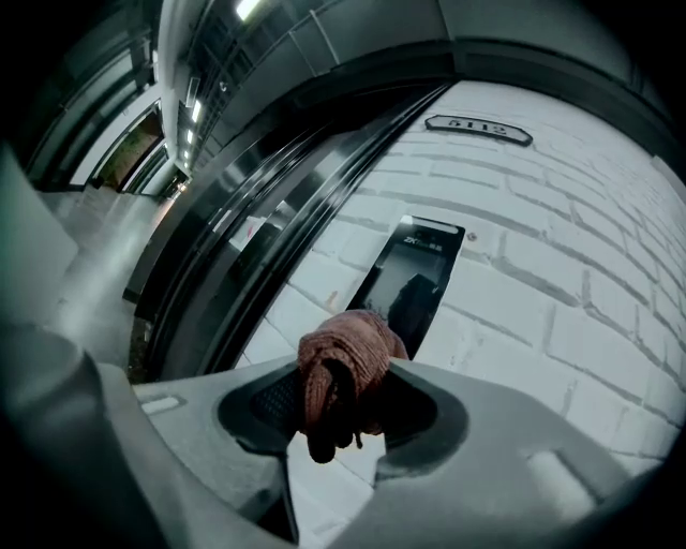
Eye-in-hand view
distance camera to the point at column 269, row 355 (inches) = 7.4
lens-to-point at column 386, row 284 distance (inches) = 5.8
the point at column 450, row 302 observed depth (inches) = 5.5
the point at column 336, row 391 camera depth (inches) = 2.7
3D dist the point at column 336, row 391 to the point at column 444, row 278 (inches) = 4.8
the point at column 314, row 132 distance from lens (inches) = 39.6
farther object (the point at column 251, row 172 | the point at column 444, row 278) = point at column 251, row 172
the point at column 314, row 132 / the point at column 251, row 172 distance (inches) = 40.7
